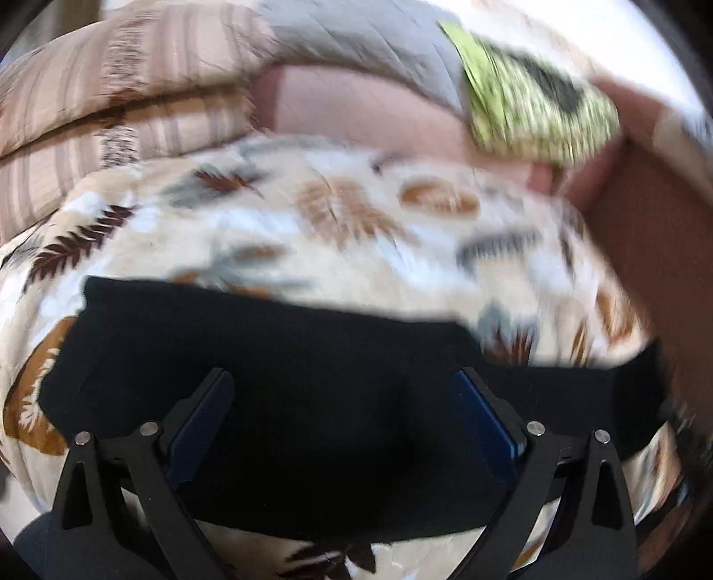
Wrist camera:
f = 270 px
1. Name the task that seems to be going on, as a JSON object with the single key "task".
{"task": "handling or folding a piece of fabric"}
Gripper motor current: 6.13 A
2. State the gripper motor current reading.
The gripper motor current is 6.13 A.
3. Find the distance between the leaf-patterned blanket at x=338, y=222 and the camera. A rough figure will do. Reply in plain English.
11 in or so.
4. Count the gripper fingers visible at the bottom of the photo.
Two
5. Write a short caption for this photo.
Gripper over cloth on a bed
